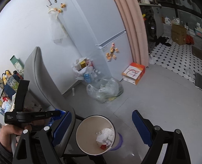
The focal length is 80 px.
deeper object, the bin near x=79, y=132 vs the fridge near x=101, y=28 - the fridge
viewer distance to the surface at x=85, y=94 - 1.185m
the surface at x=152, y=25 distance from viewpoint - 1.055m
